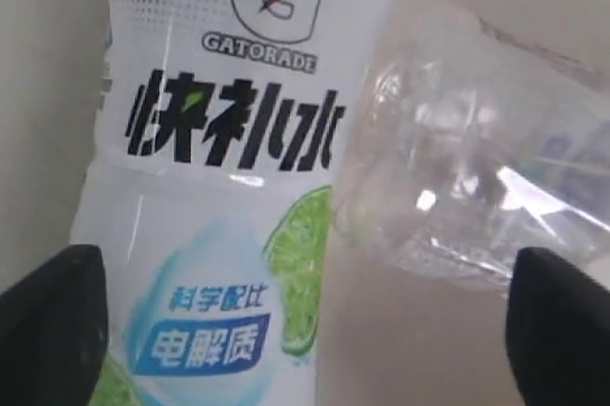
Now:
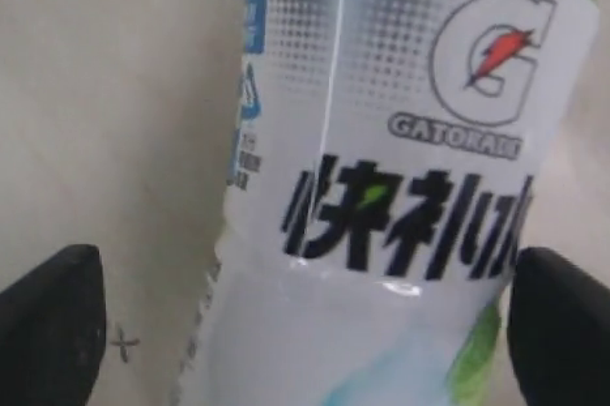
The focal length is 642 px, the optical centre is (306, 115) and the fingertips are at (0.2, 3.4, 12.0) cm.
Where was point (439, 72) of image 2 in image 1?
out of view
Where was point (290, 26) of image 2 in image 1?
out of view
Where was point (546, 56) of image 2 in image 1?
out of view
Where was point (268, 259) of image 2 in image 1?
[116, 160]
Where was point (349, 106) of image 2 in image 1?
[171, 28]
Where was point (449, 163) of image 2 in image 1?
[253, 73]
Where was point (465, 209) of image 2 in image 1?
[270, 112]
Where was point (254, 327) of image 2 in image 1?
[107, 217]
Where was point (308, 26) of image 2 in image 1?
out of view
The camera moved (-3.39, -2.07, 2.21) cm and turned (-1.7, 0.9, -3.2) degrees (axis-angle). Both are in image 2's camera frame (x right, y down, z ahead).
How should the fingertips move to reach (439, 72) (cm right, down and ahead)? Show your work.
Same point in image 1: out of view, so can't triangulate
Depth ≈ 10.1 cm
Right of the camera = (x - centre x) × depth / focal length = (439 - 306) × 10.1 / 642 = 2.1 cm
Down from the camera = (y - centre y) × depth / focal length = (72 - 115) × 10.1 / 642 = -0.7 cm
From the fingertips = (right, down, depth) - fingertips = (2.1, -0.7, 10.1) - (0.2, 3.4, 12.0) = (1.9, -4.1, -1.9) cm
Between the fingers? no
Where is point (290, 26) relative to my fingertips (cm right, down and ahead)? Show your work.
Same point in image 1: out of view, so can't triangulate
Depth ≈ 10.7 cm
Right of the camera = (x - centre x) × depth / focal length = (290 - 306) × 10.7 / 642 = -0.3 cm
Down from the camera = (y - centre y) × depth / focal length = (26 - 115) × 10.7 / 642 = -1.5 cm
From the fingertips = (right, down, depth) - fingertips = (-0.3, -1.5, 10.7) - (0.2, 3.4, 12.0) = (-0.5, -4.9, -1.3) cm
Between the fingers? no
